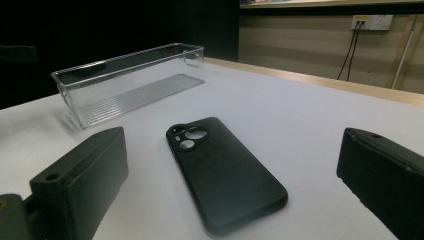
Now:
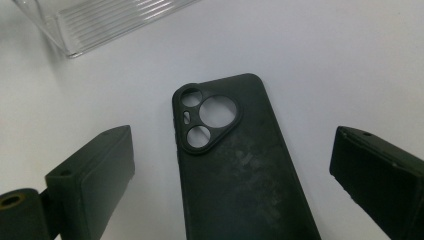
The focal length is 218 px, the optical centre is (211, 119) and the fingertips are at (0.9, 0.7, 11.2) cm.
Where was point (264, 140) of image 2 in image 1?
[227, 142]
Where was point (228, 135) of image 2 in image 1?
[204, 141]
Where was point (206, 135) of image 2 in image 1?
[191, 144]
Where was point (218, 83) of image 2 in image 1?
[194, 122]
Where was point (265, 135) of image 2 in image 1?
[227, 140]
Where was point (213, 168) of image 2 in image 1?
[199, 157]
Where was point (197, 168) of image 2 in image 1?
[189, 157]
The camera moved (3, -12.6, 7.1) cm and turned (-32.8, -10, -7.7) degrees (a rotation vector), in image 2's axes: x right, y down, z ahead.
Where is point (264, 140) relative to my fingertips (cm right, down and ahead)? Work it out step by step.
Same point in image 1: (227, 142)
Lens distortion: small
Without the rotation = (227, 142) rotated by (32.8, 10, 7.7) degrees = (277, 13)
Shift in y = 13 - 140 = -127 px
Pixels from centre = 13 - 119 = -106 px
Depth = (focal length * move down - pixels from centre * move ahead) / shift = (218 * (-12.6) - (-106) * 7.1) / (-127) = (-2746.8 - (-752.6)) / (-127) = -1994.2 / (-127) = 15.7 cm
Right of the camera = (x - centre x) * depth / focal length = (264 - 211) * 15.7 / 218 = 3.8 cm
Down from the camera = (y - centre y) * depth / focal length = (140 - 119) * 15.7 / 218 = 1.5 cm
From the fingertips = (right, down, depth) - fingertips = (3.8, 1.5, 15.7) - (0.9, 0.7, 11.2) = (2.9, 0.8, 4.5) cm
Is that point where the fingertips would close? no
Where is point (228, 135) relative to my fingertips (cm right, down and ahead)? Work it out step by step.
Same point in image 1: (204, 141)
Lens distortion: small
Without the rotation = (204, 141) rotated by (32.8, 10, 7.7) degrees = (251, 9)
Shift in y = 9 - 135 = -126 px
Pixels from centre = 9 - 119 = -110 px
Depth = (focal length * move down - pixels from centre * move ahead) / shift = (218 * (-12.6) - (-110) * 7.1) / (-126) = (-2746.8 - (-781)) / (-126) = -1965.8 / (-126) = 15.6 cm
Right of the camera = (x - centre x) * depth / focal length = (228 - 211) * 15.6 / 218 = 1.2 cm
Down from the camera = (y - centre y) * depth / focal length = (135 - 119) * 15.6 / 218 = 1.1 cm
From the fingertips = (right, down, depth) - fingertips = (1.2, 1.1, 15.6) - (0.9, 0.7, 11.2) = (0.3, 0.4, 4.4) cm
Is that point where the fingertips would close? no
